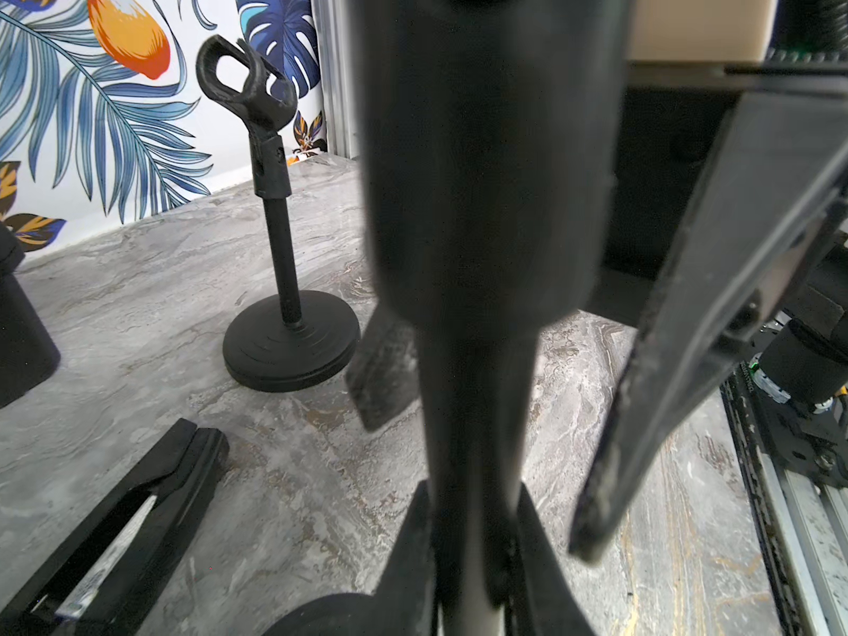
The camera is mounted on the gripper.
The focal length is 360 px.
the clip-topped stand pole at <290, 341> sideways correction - left by 16.6 centimetres
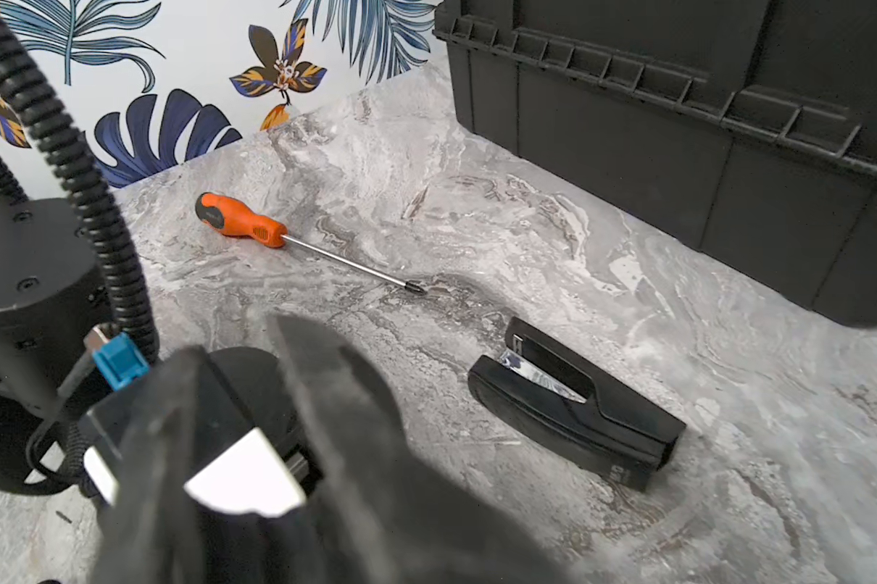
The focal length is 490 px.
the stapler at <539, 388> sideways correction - right by 8.9 centimetres
